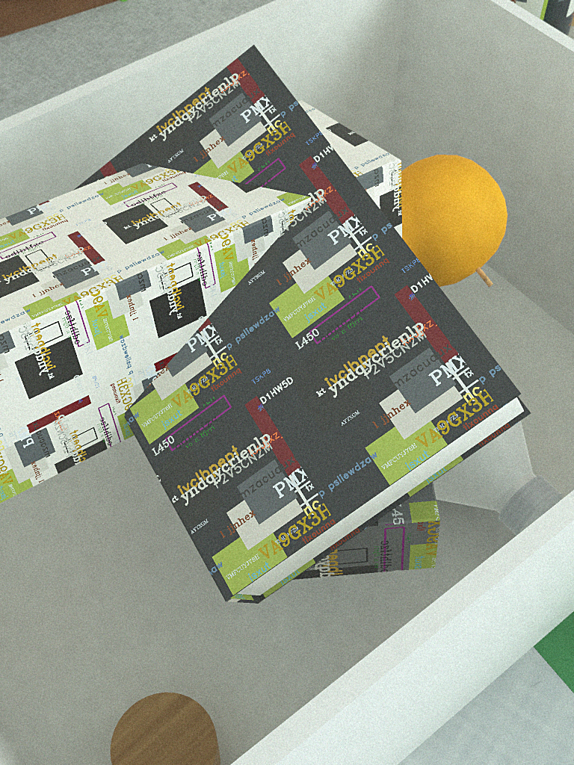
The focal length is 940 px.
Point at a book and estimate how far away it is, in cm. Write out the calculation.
Position in the image: (304, 354)
Edge pixels: (124, 416), (393, 228)
Span in the image = √((393 − 124)² + (416 − 228)²) = 328 px
True span ≈ 12.7 cm
Distance from the camera = focal length × true span ÷ span in the image = 940 × 12.7 ÷ 328 = 36.4 cm
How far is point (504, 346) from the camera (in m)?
0.568
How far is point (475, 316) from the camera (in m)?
0.582
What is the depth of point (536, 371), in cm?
55.7
